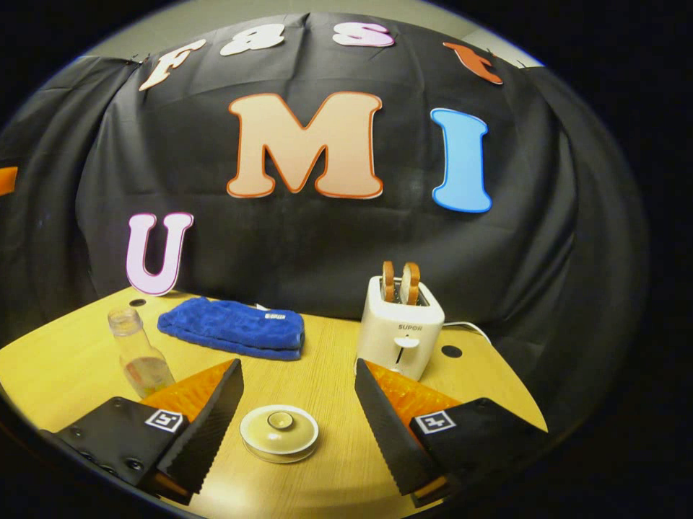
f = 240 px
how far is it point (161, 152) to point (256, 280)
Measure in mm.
546 millimetres
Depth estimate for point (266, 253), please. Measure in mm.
594 millimetres
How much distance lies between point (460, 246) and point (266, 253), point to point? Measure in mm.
509 millimetres
